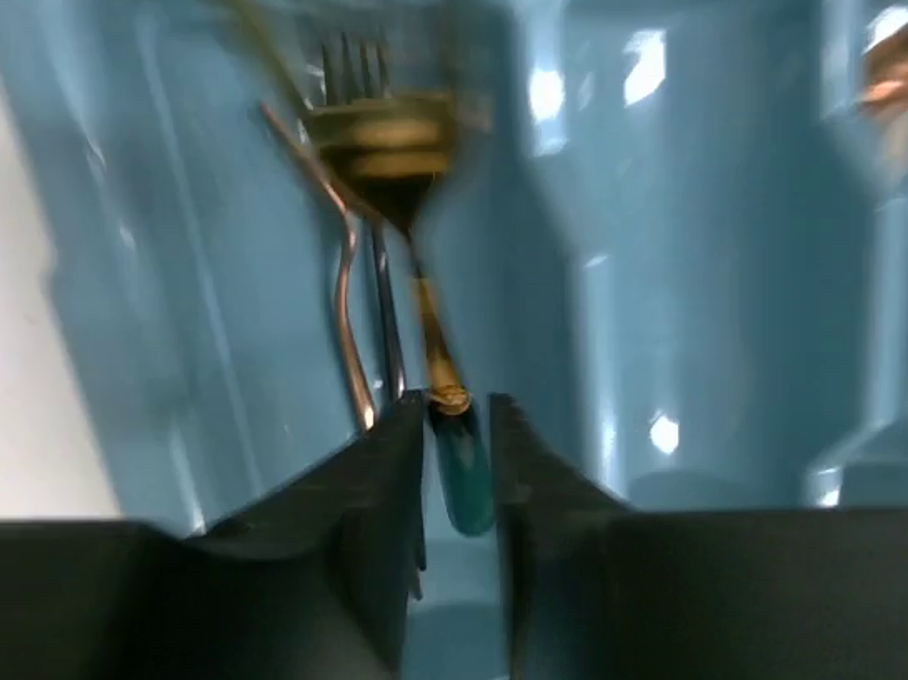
Q1. From the tips of the fingers, how far is it to the gold metal fork located at (x=382, y=134)?
A1. 11.2 centimetres.

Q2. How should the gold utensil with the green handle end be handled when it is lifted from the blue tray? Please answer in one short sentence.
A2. It should be grasped firmly by its handle and lifted slowly so that it does not catch on the neighbouring utensils.

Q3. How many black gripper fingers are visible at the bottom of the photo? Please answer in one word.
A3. Two

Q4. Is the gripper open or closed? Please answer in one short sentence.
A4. The gripper is open, with a visible gap between its jaws.

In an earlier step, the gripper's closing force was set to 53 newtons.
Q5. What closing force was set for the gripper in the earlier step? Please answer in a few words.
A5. 53 newtons

